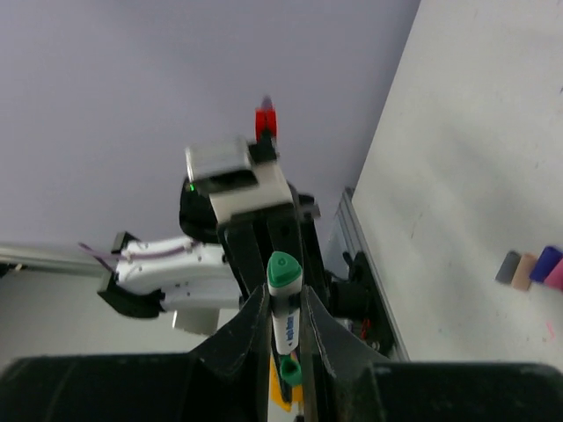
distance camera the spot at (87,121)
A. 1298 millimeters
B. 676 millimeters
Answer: B
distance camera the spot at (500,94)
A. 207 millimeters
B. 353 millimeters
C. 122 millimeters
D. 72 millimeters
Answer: B
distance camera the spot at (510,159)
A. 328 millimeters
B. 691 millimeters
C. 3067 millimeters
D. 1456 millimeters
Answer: A
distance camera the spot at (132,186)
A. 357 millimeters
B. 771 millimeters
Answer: B
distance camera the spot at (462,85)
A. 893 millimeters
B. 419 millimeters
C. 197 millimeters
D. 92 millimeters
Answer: B
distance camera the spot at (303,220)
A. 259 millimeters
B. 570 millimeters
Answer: A
